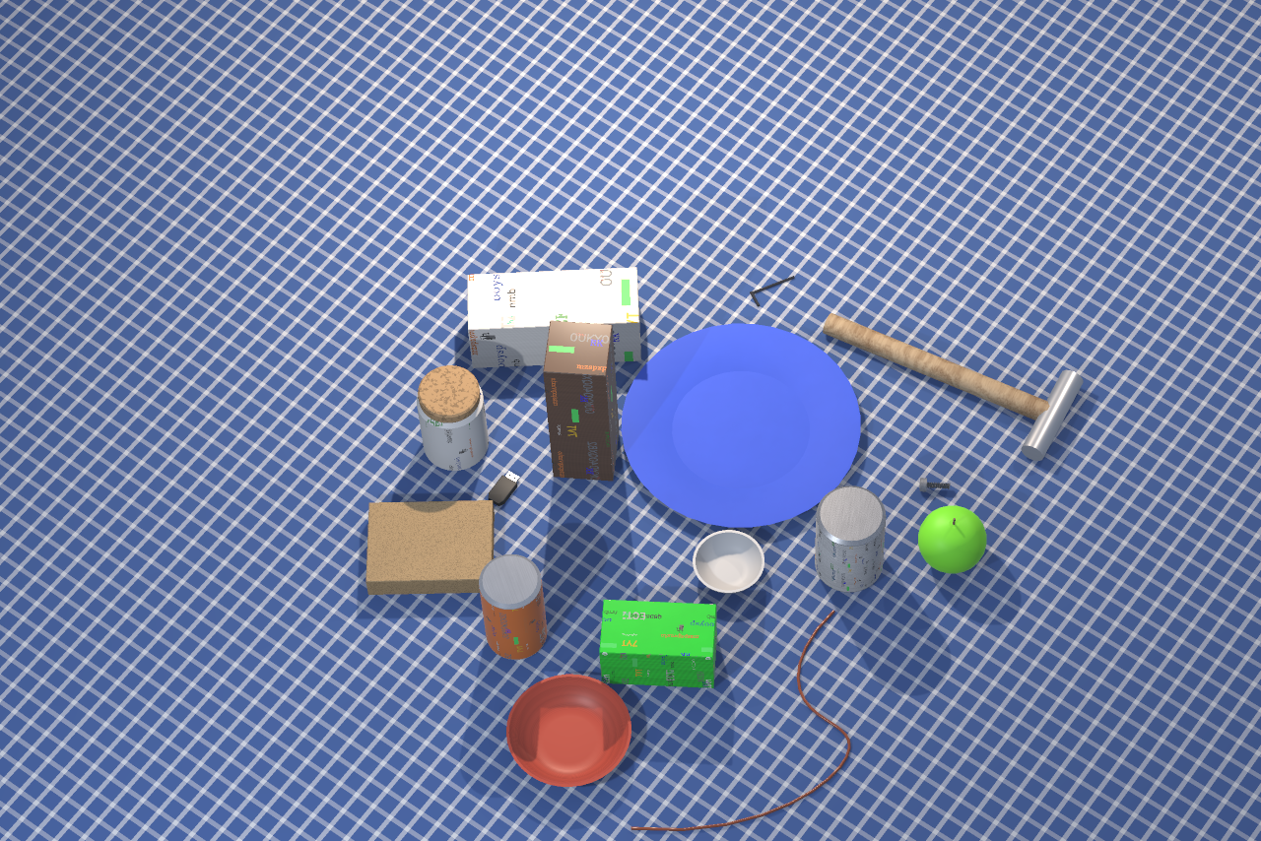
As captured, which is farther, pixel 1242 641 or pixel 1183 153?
pixel 1183 153

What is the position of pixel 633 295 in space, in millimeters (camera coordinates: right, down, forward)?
(4, -139, 3841)

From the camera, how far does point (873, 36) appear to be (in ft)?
13.525

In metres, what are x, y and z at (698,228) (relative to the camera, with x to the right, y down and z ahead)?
(0.079, -0.222, 3.984)

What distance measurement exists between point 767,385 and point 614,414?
0.666ft

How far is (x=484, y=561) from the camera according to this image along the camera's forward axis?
372.6cm

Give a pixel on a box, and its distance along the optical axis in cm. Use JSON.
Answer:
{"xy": [541, 298], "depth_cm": 384.3}

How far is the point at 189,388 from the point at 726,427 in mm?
610

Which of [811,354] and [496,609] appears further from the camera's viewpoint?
[811,354]

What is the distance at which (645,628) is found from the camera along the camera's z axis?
3.631 meters

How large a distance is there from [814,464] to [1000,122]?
0.524 metres

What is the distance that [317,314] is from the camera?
3.938m

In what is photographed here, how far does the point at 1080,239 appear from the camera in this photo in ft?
12.990

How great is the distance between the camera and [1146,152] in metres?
4.021

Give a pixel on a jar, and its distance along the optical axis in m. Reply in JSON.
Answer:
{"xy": [452, 418], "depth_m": 3.728}

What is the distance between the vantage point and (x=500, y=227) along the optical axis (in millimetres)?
3993

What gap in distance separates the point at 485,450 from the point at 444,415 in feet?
0.361

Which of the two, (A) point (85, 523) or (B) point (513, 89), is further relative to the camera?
(B) point (513, 89)

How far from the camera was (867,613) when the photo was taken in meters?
3.713
